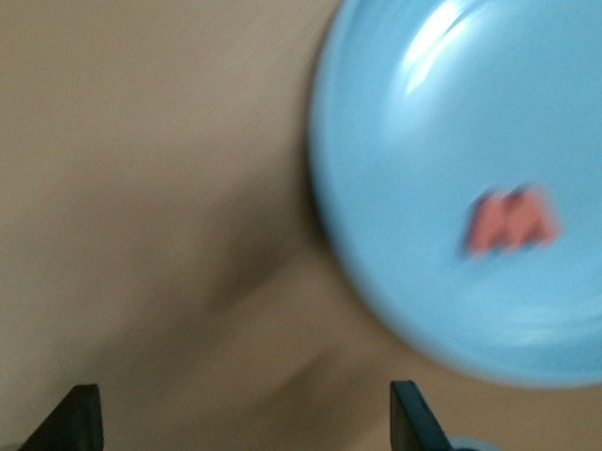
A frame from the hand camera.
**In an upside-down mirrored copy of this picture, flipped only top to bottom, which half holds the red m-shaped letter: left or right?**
Right

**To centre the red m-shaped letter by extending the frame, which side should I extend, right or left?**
Right

